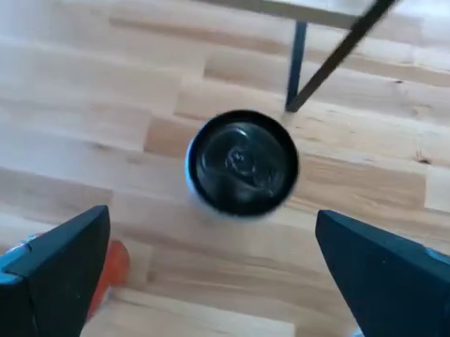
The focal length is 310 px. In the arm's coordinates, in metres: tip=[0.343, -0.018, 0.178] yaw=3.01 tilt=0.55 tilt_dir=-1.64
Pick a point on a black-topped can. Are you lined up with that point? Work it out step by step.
Black-topped can: pixel (230, 171)
Where the gripper would land: (210, 224)
Gap right in the picture ≈ 0.007 m
Gap up in the picture ≈ 0.024 m
Picture right, in the arm's axes = (cos(yaw), sin(yaw)) = (cos(3.01), sin(3.01)) = (-0.991, 0.131)
Picture up, in the arm's axes = (-sin(yaw), cos(yaw)) = (-0.131, -0.991)
Move = gap right * picture right + gap up * picture up = 0.007 * (-0.991, 0.131) + 0.024 * (-0.131, -0.991) = (-0.010, -0.023) m
Goal = tip + move = (0.343, -0.018) + (-0.010, -0.023) = (0.333, -0.041) m
Length of the move = sqrt((-0.010)^2 + (-0.023)^2) = 0.025 m
Lined up (within 0.02 m)? 0.025 >= 0.02, so no
